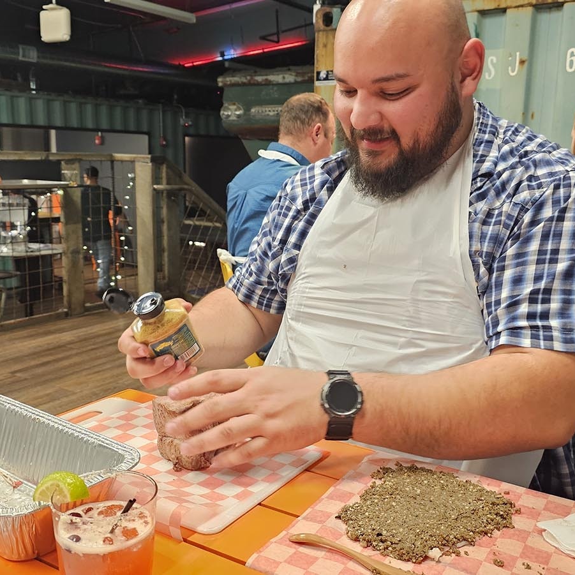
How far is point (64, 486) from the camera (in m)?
0.908
